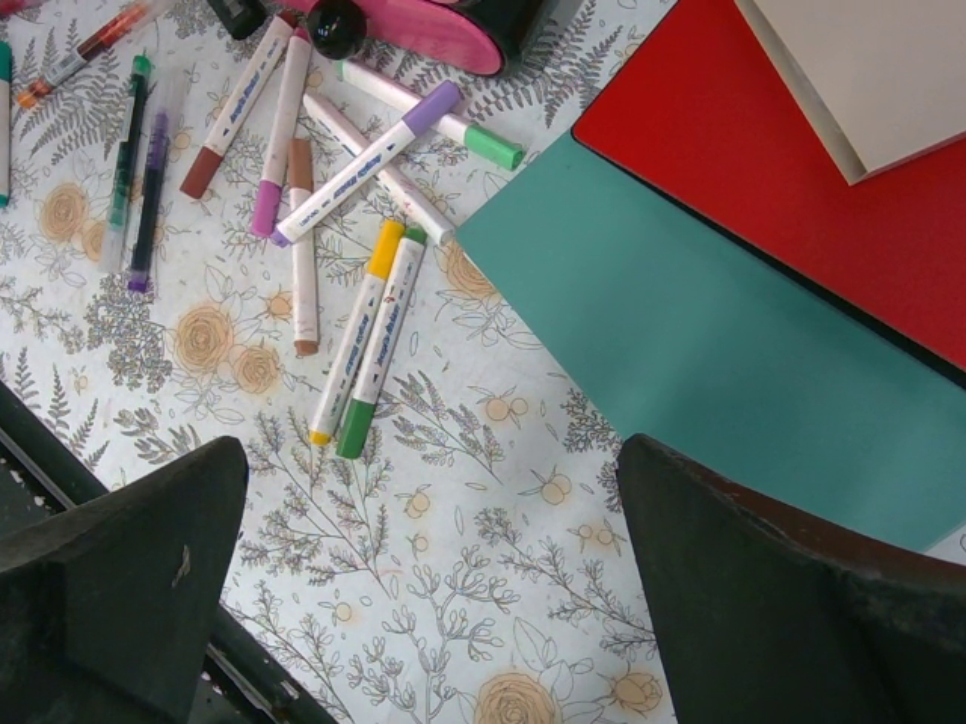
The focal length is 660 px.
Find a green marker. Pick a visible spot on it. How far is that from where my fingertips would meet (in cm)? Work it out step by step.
Where the fingertips would meet: pixel (431, 450), depth ≈ 14.9 cm
Green marker: pixel (359, 414), depth ≈ 33.2 cm
Forward = object depth - fingertip depth = 33.2 - 14.9 = 18.3 cm
Right of the fingertips ≈ -3.7 cm
Down from the fingertips ≈ 0.4 cm
Total distance = √(forward² + right² + down²) = √(18.3² + (-3.7)² + 0.4²) = 18.7 cm
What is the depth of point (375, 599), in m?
0.327
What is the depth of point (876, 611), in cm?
6.2
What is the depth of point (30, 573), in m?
0.073
